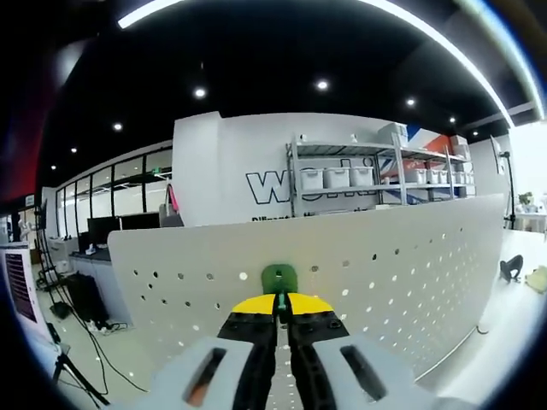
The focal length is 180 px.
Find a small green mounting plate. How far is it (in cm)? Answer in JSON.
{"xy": [279, 279], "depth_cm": 12.1}
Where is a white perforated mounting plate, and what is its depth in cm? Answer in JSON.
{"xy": [405, 273], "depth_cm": 13.2}
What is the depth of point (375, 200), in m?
2.622
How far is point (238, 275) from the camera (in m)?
0.123
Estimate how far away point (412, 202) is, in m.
2.700
